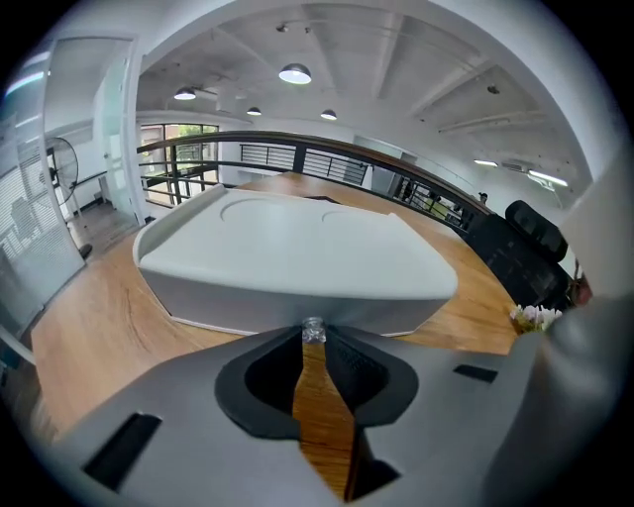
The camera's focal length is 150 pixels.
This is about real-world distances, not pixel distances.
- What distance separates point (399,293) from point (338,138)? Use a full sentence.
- Between point (399,293) and point (338,138), the distance is 716.6 cm.
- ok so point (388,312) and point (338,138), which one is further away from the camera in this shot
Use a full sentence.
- Measured from the camera, the farther of point (388,312) and point (338,138) is point (338,138).
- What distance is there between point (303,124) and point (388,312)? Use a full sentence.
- distance from point (303,124) to point (388,312) is roughly 740.7 cm
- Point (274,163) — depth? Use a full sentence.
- Relative to the camera, point (274,163) sits at a depth of 636.1 cm.
